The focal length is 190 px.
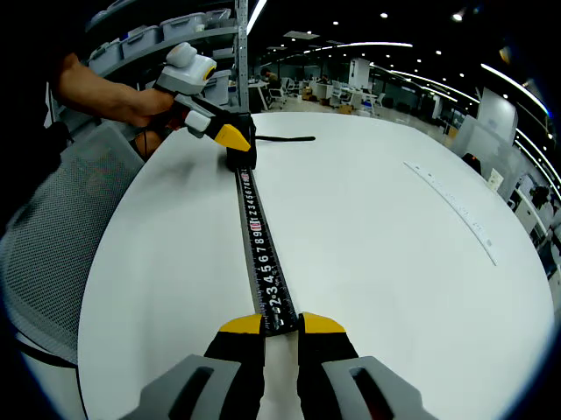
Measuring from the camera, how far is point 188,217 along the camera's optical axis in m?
0.20

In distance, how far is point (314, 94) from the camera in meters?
4.14

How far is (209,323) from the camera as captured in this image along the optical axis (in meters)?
0.12

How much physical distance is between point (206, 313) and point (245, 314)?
32mm

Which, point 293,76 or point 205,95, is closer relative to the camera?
point 205,95

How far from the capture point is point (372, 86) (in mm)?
3883

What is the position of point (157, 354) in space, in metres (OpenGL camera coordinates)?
(-0.097, -0.102, -0.091)

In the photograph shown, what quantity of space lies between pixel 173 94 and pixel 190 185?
140 mm

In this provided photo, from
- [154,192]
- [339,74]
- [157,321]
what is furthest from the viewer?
[339,74]

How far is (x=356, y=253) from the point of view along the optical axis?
0.556ft

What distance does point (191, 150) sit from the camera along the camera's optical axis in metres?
0.34

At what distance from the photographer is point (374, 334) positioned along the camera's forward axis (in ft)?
0.37

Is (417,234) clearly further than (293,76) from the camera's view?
No

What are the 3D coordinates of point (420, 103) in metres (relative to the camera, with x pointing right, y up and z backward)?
(4.039, 3.550, -3.454)

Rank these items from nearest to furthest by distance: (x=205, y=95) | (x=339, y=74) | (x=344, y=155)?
(x=344, y=155), (x=205, y=95), (x=339, y=74)

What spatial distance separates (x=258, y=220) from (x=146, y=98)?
22.9cm

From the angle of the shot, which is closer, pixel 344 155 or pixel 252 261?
pixel 252 261

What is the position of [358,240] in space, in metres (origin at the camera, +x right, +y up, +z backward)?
(0.078, -0.017, -0.181)

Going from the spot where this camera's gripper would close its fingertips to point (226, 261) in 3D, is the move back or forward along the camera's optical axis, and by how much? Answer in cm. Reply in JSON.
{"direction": "forward", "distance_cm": 3.4}

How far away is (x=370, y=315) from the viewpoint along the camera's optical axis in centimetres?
12.5

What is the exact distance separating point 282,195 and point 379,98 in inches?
222.77

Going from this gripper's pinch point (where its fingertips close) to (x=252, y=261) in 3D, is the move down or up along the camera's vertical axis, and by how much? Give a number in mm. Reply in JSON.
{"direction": "up", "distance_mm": 32}

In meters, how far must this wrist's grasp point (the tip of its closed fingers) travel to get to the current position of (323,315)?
0.03

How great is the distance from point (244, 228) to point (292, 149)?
0.22 metres

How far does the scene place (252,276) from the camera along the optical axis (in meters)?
0.15

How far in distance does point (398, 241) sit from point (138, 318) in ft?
0.89

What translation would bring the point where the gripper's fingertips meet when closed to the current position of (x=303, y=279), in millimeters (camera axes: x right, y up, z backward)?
(13, 15, -24)
